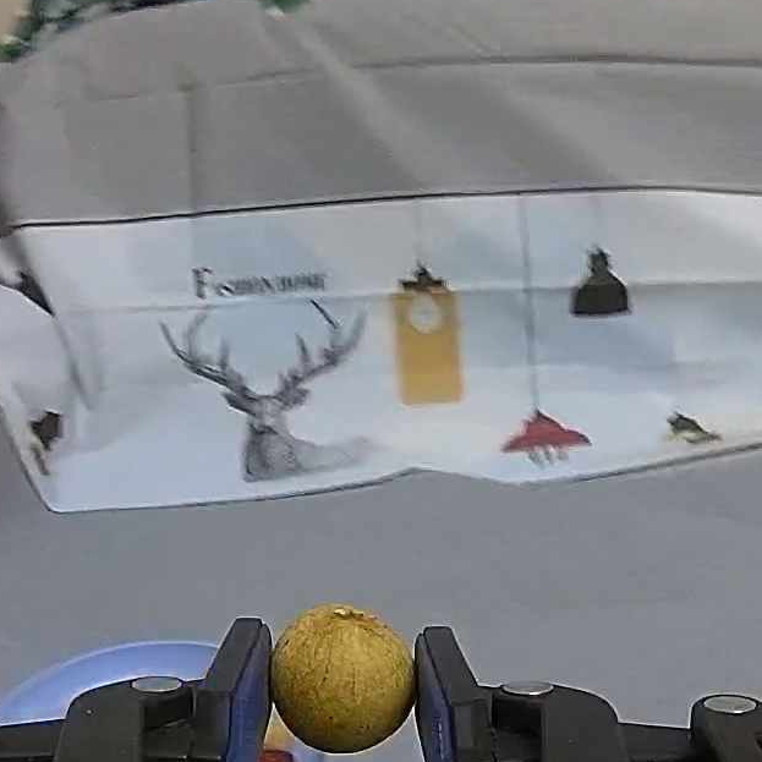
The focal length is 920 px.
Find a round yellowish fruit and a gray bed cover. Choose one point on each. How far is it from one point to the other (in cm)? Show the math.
Round yellowish fruit: at (343, 679), depth: about 12.1 cm
Gray bed cover: at (722, 591), depth: about 58.3 cm
Offset across the image: about 26.7 cm
Depth offset = 58.3 - 12.1 = 46.2 cm
Straight-line distance = sqrt(offset across the image^2 + depth offset^2) = sqrt(26.7^2 + 46.2^2) = 53.4 cm
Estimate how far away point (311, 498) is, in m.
0.747
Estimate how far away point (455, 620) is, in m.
0.587
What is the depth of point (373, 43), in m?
0.799
